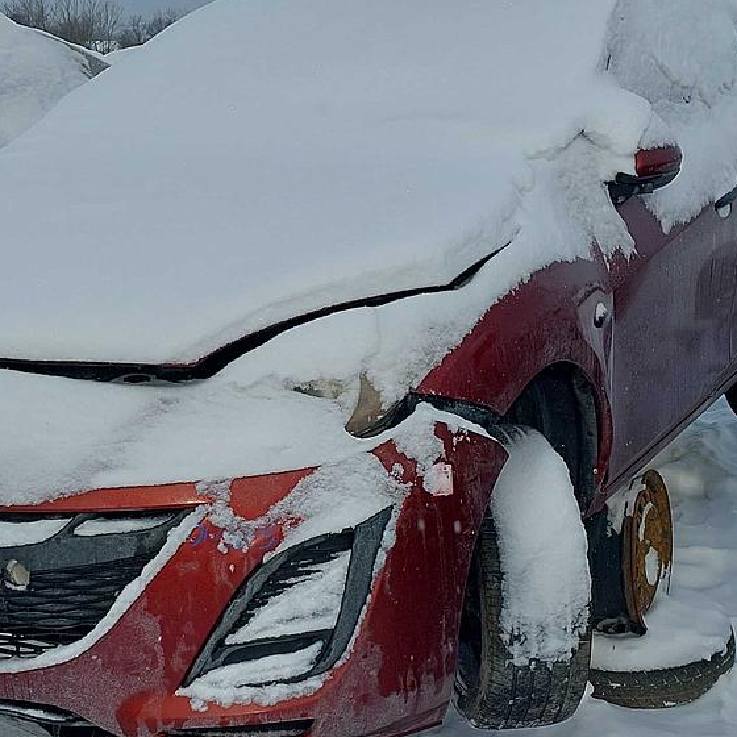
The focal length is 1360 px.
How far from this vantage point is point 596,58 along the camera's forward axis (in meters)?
3.28

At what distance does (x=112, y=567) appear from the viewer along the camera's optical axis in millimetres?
2014

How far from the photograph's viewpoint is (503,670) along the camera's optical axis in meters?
2.40

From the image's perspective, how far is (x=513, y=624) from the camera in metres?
2.39

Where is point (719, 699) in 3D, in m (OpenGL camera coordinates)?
(0.78, -0.74, -3.05)

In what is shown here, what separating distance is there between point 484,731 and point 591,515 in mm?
516

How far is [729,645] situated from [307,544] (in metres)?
1.47

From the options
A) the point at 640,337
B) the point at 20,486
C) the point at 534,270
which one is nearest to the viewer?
the point at 20,486

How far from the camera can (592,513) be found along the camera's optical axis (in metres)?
2.92

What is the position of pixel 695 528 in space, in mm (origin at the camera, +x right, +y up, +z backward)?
(952, -469, -4031)

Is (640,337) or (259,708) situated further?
(640,337)

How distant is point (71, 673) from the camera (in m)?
2.05

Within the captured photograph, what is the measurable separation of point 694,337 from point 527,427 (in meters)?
1.06

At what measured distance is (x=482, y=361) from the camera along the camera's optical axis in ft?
7.48

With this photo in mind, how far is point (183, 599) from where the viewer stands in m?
1.99

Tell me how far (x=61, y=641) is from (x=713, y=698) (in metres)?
1.62

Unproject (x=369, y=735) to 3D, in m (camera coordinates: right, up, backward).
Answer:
(0.00, -0.58, -2.15)

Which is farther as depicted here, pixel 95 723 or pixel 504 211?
pixel 504 211

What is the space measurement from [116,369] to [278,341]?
26 cm

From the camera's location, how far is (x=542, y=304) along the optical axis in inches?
98.1

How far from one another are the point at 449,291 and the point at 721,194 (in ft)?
5.15

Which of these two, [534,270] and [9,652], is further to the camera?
[534,270]

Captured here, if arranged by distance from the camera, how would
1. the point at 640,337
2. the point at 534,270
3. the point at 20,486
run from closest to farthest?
the point at 20,486 < the point at 534,270 < the point at 640,337
